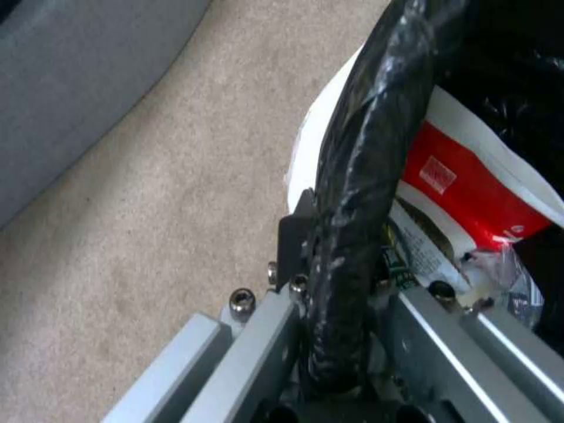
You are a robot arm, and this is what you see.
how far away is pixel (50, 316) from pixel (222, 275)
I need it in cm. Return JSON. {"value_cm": 26.6}
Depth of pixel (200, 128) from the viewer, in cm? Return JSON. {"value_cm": 44.5}
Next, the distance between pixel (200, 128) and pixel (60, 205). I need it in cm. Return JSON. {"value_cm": 25.1}
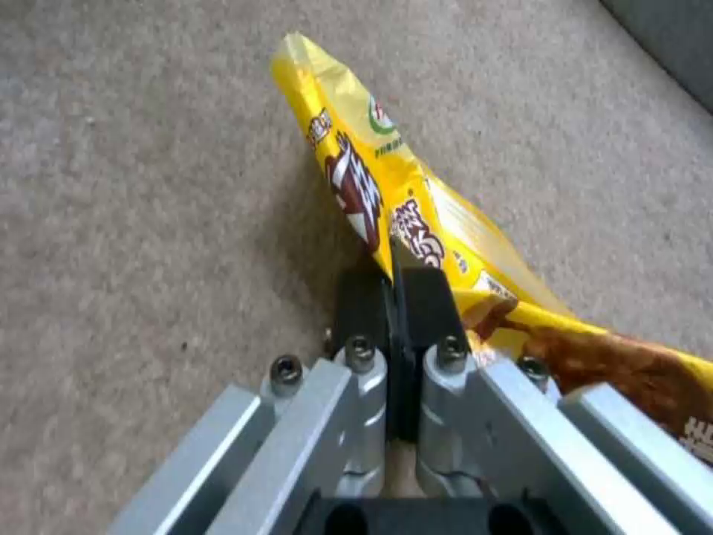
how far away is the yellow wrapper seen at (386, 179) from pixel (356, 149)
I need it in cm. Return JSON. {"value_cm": 1.5}
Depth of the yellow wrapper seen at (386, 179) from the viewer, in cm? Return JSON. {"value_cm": 14.0}
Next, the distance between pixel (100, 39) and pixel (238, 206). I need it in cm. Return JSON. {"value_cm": 7.9}
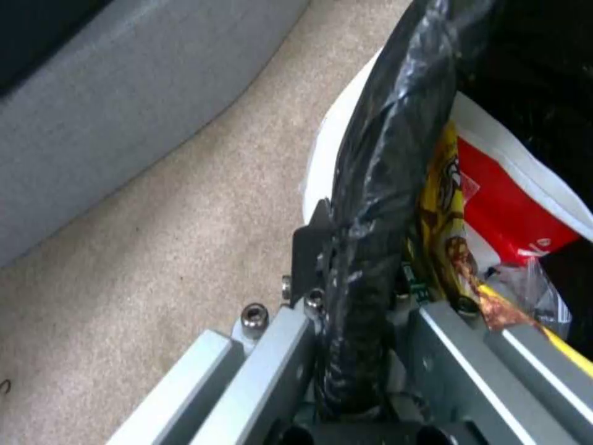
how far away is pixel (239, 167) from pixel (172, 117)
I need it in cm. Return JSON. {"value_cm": 10.5}
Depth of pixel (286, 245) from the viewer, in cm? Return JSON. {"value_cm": 38.3}
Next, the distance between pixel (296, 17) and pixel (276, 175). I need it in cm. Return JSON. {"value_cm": 22.0}
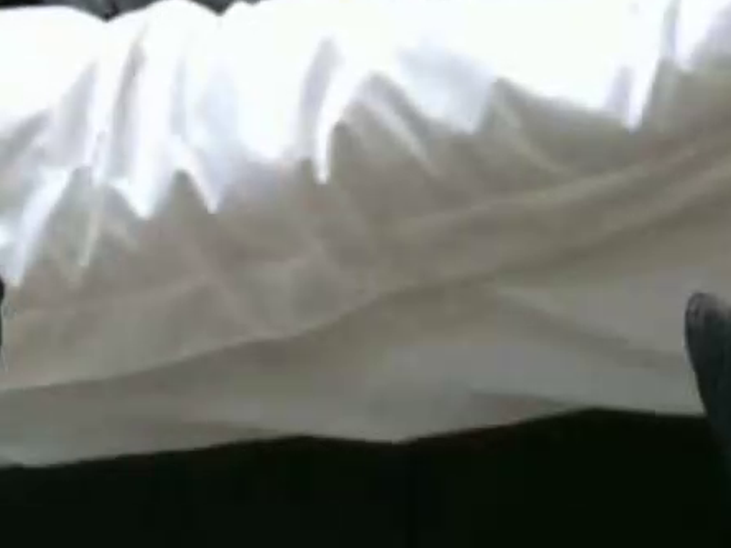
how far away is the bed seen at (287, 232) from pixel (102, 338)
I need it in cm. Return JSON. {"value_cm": 12.1}
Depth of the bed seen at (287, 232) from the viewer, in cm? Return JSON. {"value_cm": 47.9}
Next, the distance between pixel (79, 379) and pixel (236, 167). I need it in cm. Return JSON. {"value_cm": 13.6}
